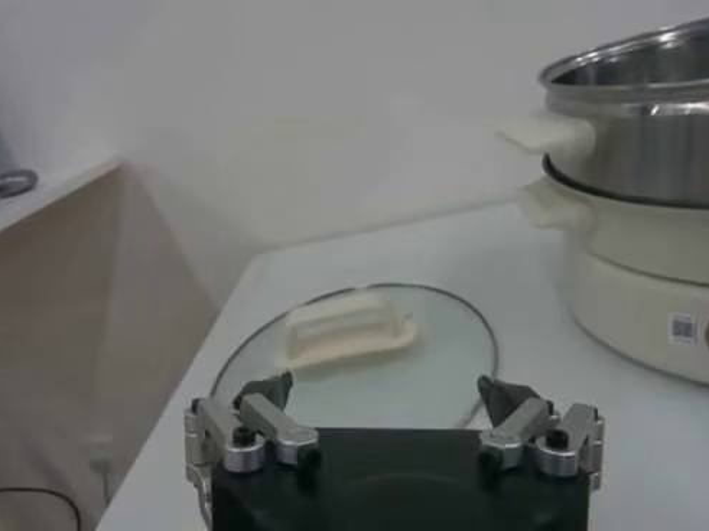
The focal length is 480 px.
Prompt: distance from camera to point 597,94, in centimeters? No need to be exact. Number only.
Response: 29

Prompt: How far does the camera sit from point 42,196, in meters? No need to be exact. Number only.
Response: 0.62

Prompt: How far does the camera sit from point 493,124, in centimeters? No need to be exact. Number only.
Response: 69

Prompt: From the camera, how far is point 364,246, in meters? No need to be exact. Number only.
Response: 0.72

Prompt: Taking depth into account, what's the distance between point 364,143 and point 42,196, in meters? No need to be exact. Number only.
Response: 0.44

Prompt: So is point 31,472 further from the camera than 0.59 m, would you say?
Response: yes

